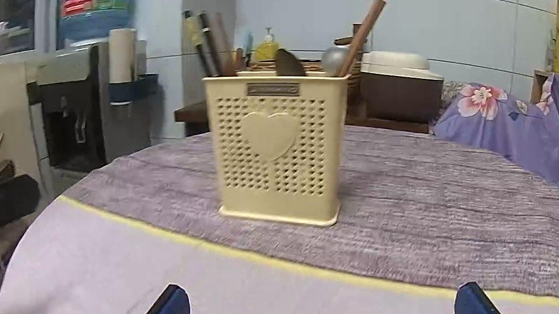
To centre the rice cooker in a zoomed-in view, which direction should the view window pan, left or right?
Right

Is a small rightward camera yaw a good way to centre the rice cooker?
Yes

